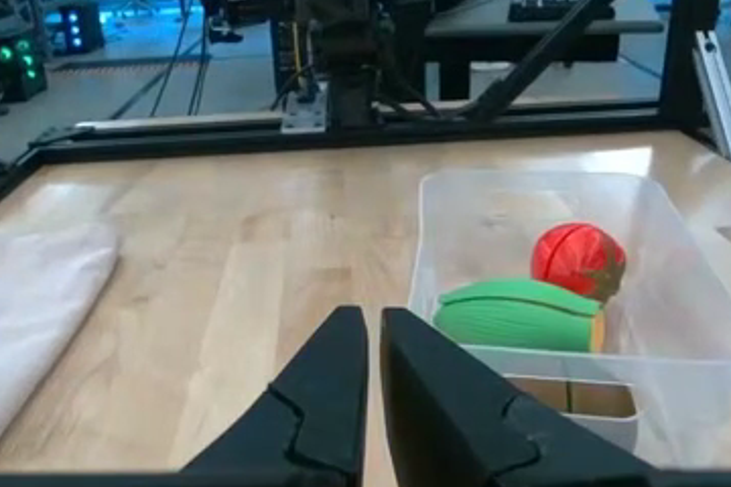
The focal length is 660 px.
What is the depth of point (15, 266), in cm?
48.1
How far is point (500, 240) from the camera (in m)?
0.464
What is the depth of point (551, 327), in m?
0.324
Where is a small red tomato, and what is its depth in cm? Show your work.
Location: (579, 258)
Opposite edges: (536, 241), (622, 272)
Span in the image = sqrt((622 - 536)^2 + (272 - 241)^2) = 91 px
Physical span: about 5.3 cm
Distance = focal length * physical span / span in the image = 660 * 5.3 / 91 = 38.4 cm
